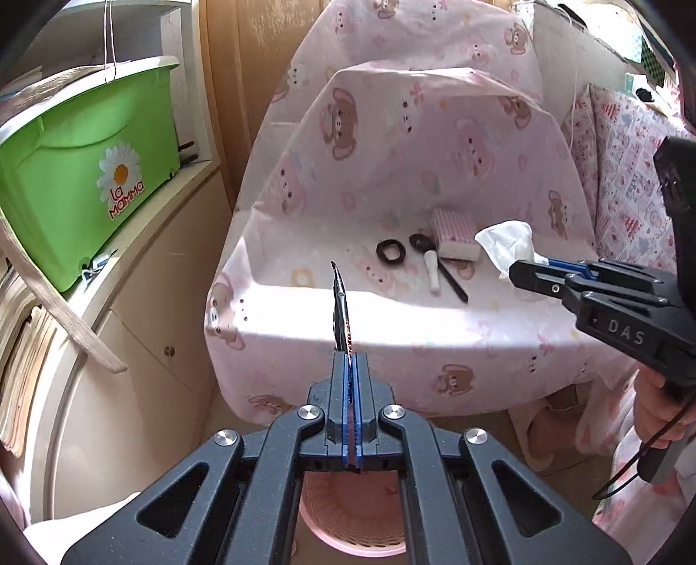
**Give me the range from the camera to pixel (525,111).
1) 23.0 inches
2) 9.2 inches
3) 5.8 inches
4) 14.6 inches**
2)

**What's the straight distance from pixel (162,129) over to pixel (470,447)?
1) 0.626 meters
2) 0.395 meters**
1)

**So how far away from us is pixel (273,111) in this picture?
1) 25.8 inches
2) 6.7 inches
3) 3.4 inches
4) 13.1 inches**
4)

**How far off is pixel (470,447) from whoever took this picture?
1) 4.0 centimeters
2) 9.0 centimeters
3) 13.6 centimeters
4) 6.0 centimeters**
4)

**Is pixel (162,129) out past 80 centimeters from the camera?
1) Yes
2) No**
2)

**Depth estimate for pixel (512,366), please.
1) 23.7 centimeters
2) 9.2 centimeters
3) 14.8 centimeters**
1)

